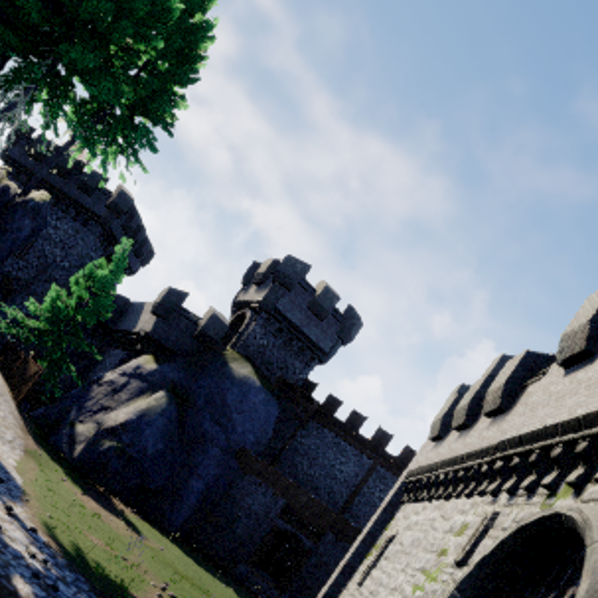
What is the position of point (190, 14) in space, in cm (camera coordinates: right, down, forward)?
(-485, -1159, 2892)

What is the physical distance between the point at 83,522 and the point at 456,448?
39.8ft

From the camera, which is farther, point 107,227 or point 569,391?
point 107,227

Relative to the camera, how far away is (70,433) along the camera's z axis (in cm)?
3065

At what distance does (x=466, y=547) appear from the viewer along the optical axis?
554 inches

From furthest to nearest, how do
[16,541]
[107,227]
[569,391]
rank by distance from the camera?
[107,227] → [569,391] → [16,541]

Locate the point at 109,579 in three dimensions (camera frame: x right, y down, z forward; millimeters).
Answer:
(-4662, 6861, 14103)

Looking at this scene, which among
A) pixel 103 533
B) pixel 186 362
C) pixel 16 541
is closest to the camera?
pixel 16 541

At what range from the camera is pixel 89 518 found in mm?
19732

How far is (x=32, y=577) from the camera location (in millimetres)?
10500

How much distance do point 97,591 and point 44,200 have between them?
16900 mm

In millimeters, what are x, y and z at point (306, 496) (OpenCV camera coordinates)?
(345, 10557, 32734)

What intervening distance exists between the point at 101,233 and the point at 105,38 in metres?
30.5

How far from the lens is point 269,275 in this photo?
41.7 meters

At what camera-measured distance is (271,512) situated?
32.2m

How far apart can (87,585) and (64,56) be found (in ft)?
52.5

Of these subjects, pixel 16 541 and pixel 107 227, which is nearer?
pixel 16 541

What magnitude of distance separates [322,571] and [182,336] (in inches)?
619

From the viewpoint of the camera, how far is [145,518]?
91.7 ft

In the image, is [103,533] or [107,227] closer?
[103,533]

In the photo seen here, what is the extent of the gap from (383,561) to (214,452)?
13.7 m

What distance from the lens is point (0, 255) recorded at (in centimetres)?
2397

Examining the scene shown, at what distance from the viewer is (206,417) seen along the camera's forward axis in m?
33.4
